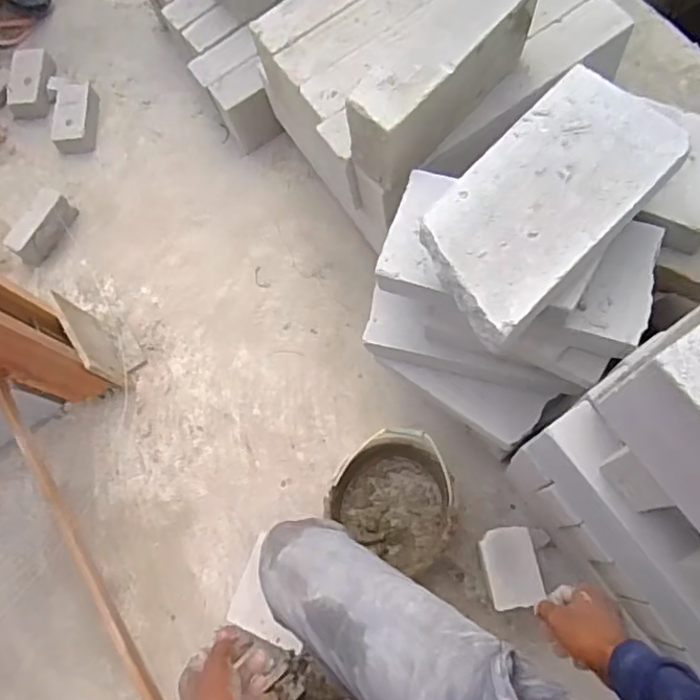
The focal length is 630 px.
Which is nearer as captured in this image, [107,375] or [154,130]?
[107,375]

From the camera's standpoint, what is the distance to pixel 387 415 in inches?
57.92

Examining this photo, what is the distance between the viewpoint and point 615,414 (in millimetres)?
628

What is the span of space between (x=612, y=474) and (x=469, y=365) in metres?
0.39

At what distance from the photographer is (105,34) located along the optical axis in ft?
6.03

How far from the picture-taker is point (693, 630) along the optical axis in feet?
2.85

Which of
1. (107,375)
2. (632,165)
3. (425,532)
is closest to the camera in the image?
(632,165)

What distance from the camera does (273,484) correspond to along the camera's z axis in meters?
1.46

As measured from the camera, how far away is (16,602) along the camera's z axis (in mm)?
1423

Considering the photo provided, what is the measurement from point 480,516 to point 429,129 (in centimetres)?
81.3

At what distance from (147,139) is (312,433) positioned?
937 millimetres

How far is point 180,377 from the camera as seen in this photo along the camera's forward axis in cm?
155.6

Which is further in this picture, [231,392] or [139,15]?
[139,15]

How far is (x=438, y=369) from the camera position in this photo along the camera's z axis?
1.17 meters

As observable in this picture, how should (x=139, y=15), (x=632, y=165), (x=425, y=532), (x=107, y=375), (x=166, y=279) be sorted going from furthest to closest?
(x=139, y=15) > (x=166, y=279) > (x=107, y=375) > (x=425, y=532) > (x=632, y=165)

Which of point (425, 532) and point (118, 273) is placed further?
point (118, 273)

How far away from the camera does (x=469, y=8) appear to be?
99.7cm

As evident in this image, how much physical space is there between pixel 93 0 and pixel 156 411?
1.26m

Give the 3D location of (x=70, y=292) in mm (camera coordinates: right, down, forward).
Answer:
(-730, -150, 1649)

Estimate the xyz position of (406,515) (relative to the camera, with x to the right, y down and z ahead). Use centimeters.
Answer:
(11.8, 34.3, 130.6)

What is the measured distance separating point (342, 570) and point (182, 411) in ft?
3.03

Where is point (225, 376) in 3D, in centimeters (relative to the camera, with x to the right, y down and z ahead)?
(-30.7, 6.5, 155.4)

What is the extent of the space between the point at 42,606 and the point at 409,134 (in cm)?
124.4
